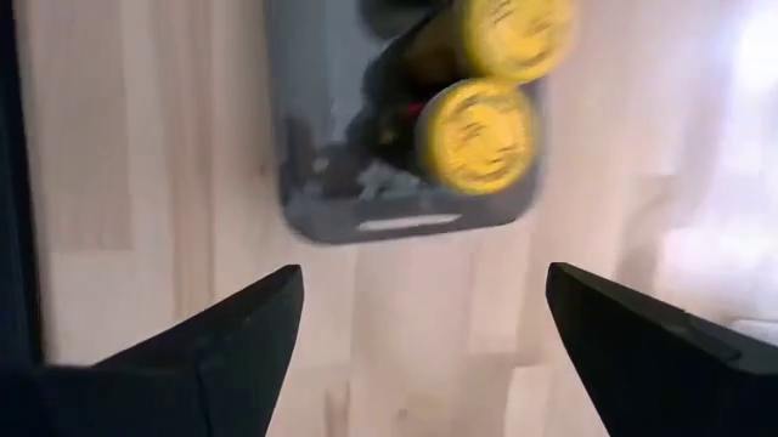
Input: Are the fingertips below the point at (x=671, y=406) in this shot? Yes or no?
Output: no
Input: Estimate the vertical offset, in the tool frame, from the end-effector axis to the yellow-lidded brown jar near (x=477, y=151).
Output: 24 mm up
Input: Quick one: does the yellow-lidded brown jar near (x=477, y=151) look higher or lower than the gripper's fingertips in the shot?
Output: higher
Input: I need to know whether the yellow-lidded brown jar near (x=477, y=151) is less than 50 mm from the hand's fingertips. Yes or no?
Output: no
